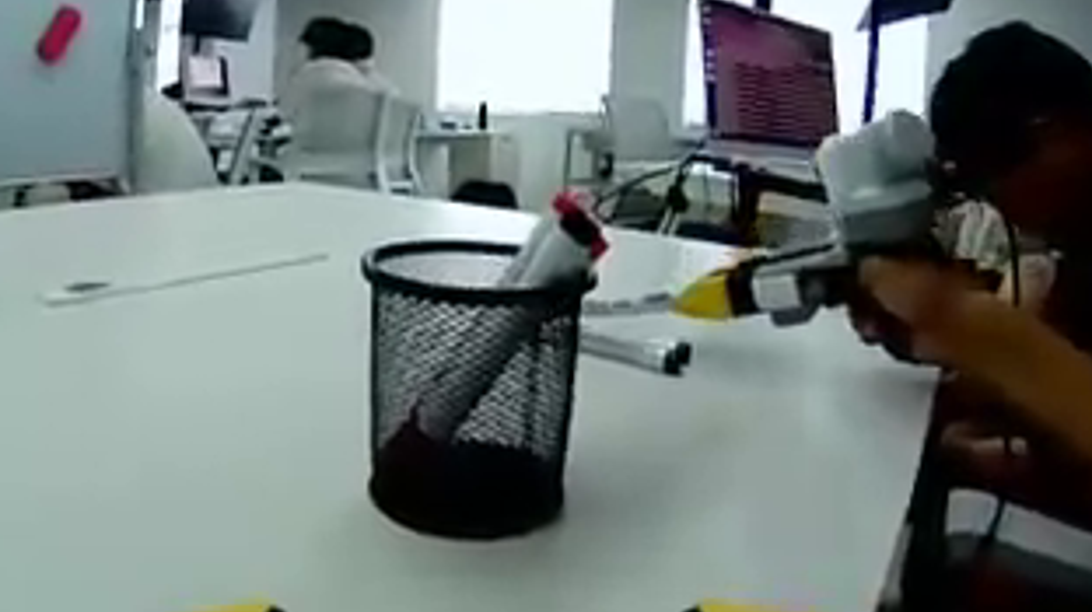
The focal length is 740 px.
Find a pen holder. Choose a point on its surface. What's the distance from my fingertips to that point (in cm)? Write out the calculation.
Where the fingertips would meet: pixel (453, 577), depth ≈ 12.4 cm
Pen holder: pixel (474, 361), depth ≈ 24.9 cm
Forward = object depth − fingertip depth = 24.9 − 12.4 = 12.5 cm
Right of the fingertips ≈ 0.5 cm
Down from the fingertips ≈ -2.7 cm
Distance = √(forward² + right² + down²) = √(12.5² + 0.5² + (-2.7)²) = 12.8 cm
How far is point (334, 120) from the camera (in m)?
3.206
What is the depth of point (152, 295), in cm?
58.0
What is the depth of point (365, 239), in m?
0.861
